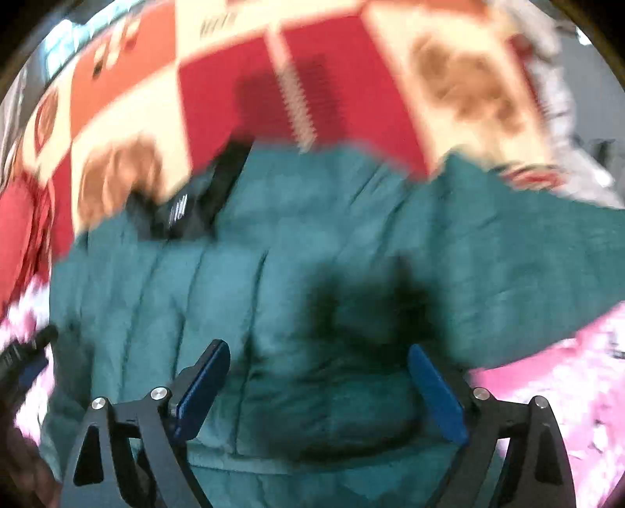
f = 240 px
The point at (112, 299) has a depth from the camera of 7 in.
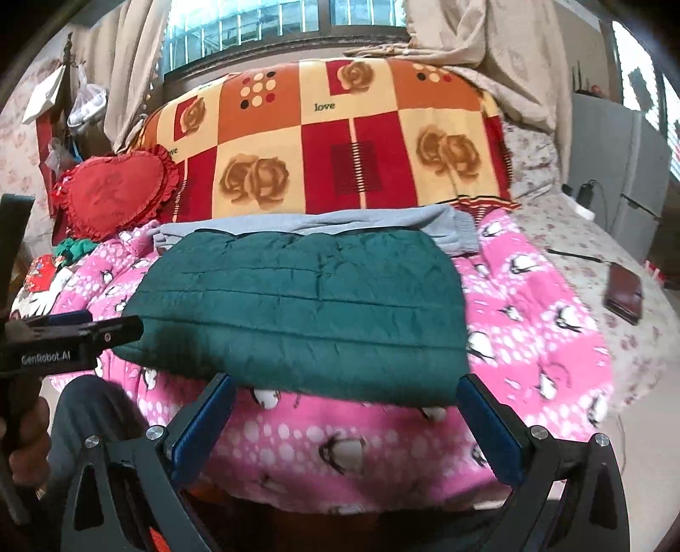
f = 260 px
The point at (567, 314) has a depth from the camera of 11 in.
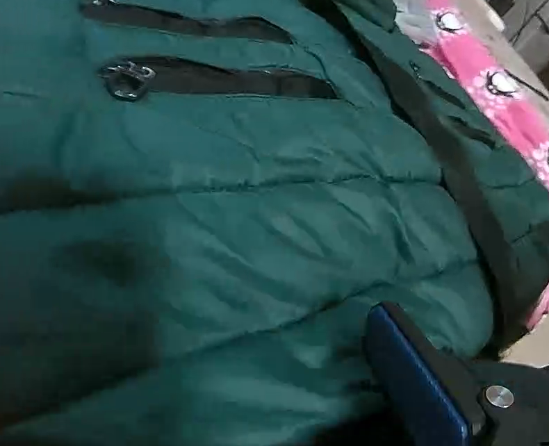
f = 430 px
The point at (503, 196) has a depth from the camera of 11 in.
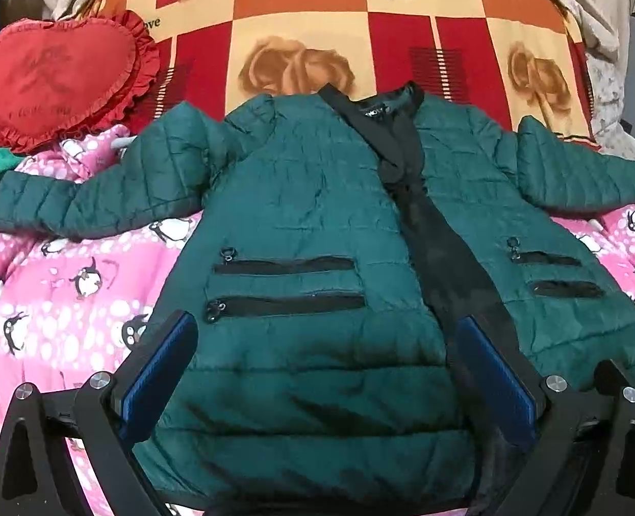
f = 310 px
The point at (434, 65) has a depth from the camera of 18 in.
